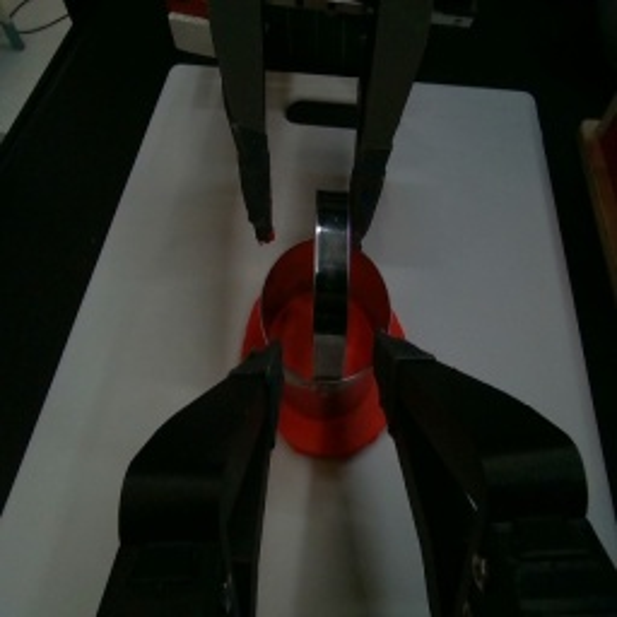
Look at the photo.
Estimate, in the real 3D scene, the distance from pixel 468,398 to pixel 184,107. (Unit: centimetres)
Around 28.1 cm, point to point.
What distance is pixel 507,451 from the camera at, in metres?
About 0.072 m.
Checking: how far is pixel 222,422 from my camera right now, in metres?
0.087 m from the camera.
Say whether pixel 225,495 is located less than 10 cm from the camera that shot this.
Yep
